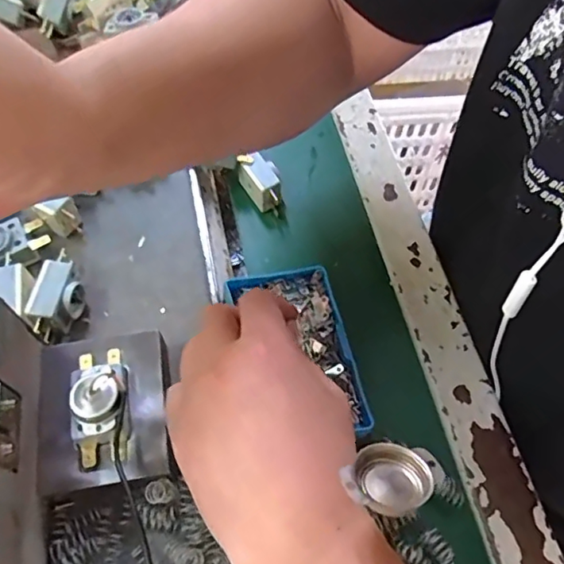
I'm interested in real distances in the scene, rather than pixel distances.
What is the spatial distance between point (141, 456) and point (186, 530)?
0.043 meters

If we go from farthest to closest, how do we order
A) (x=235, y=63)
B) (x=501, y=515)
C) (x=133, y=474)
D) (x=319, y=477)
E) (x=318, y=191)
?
(x=318, y=191) > (x=501, y=515) > (x=133, y=474) > (x=235, y=63) > (x=319, y=477)

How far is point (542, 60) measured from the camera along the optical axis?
280 mm

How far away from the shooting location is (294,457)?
0.217m

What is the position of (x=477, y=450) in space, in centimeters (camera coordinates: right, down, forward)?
(11.9, 10.3, 33.6)

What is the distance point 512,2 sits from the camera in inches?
10.46

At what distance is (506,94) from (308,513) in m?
0.246

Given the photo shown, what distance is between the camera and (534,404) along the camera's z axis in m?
0.325

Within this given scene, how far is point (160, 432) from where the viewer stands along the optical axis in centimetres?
28.6

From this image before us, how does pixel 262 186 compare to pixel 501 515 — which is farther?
pixel 262 186

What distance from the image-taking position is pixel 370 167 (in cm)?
44.4

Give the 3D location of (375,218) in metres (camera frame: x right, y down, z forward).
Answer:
(0.071, -0.049, 0.419)

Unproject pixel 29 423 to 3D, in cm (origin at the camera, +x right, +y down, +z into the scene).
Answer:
(-12.5, 7.0, 27.3)

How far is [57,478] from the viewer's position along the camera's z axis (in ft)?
0.896

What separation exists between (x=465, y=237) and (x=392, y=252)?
0.058 metres

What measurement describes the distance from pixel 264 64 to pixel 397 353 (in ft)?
0.679

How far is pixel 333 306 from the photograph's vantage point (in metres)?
0.366

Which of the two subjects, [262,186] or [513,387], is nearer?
[513,387]

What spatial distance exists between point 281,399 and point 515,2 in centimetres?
21.9

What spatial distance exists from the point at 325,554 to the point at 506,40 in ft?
0.849

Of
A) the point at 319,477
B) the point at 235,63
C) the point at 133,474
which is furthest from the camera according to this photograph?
the point at 133,474

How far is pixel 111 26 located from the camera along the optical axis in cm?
41.3

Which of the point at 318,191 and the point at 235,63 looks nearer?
the point at 235,63
